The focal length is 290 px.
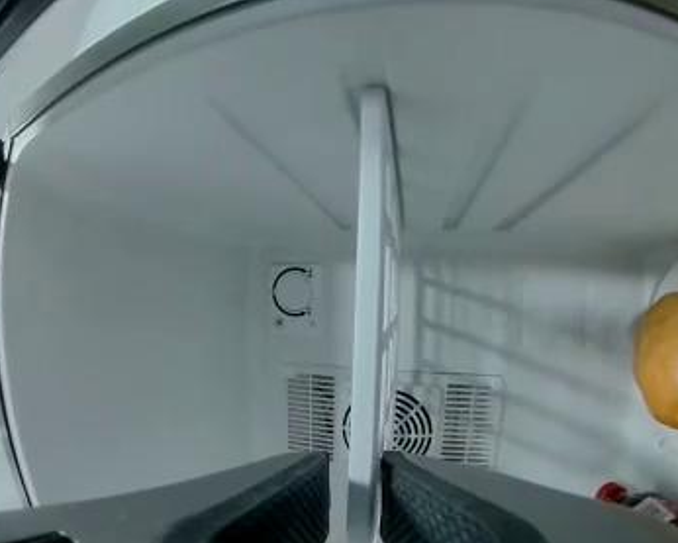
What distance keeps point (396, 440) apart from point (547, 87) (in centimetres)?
26.0

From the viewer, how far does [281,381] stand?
0.909ft

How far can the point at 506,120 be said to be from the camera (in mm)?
89

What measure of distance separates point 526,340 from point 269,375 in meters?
0.25

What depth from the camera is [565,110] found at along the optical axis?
0.255 feet

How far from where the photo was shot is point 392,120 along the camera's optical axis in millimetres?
114

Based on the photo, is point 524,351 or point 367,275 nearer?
point 367,275

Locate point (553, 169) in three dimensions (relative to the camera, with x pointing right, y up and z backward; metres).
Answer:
(0.096, 0.049, -0.114)

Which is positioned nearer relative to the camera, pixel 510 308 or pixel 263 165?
pixel 263 165

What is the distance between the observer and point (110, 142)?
0.390ft

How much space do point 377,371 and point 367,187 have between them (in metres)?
0.06

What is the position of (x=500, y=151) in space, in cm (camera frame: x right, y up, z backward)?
(6.6, 5.1, -11.1)

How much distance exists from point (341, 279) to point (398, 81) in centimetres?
18.8

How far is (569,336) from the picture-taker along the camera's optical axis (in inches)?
8.54

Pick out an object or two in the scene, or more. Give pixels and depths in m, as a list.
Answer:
- shelf (365,400): 0.091 m

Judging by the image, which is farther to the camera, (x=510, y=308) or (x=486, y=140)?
(x=510, y=308)

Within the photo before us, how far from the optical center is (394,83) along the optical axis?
9.8cm

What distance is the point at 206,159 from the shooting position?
0.13 metres
